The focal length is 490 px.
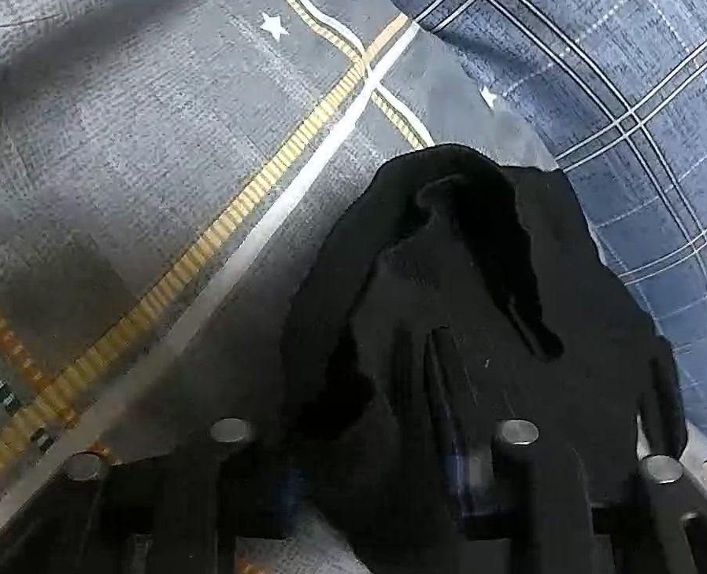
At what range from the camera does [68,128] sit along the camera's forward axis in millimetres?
111

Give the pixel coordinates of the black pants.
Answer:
(455, 248)

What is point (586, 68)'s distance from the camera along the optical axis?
28.6 cm

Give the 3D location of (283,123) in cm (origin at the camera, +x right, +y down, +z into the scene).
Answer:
(-2.6, -6.0, 16.9)

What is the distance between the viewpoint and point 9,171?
0.315 feet

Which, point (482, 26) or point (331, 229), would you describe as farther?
point (482, 26)

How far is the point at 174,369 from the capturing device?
0.120 metres

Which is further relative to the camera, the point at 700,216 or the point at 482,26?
the point at 700,216

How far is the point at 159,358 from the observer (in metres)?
0.118

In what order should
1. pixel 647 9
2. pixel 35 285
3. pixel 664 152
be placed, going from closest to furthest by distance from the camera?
1. pixel 35 285
2. pixel 647 9
3. pixel 664 152

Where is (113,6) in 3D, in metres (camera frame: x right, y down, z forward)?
(-0.071, -0.078, 0.110)

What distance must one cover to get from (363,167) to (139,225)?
9.7 centimetres

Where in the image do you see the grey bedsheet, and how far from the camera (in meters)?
[61, 183], 0.108 meters

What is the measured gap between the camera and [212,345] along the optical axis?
12.9 centimetres

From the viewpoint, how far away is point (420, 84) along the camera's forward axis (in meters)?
0.247

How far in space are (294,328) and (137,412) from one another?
0.051 m

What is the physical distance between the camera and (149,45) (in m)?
0.135

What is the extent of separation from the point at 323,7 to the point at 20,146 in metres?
0.169

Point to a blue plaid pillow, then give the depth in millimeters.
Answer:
[651,26], 256 millimeters

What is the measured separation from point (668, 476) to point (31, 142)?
0.158 metres
